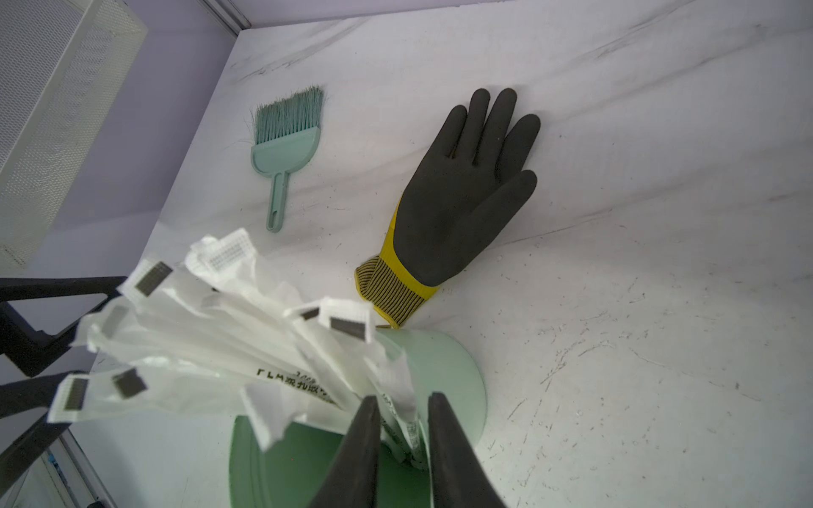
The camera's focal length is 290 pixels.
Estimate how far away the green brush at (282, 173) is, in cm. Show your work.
Physical size: about 19.0 cm
Edge pixels: (278, 231), (289, 97)
Size in the image = sqrt((289 - 278)^2 + (231 - 97)^2) = 134 px
Distance = focal length * physical size / size in the image = 290 * 19.0 / 134 = 41.1 cm
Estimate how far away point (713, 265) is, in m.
0.20
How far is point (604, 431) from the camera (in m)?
0.20
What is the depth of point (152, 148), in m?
0.49
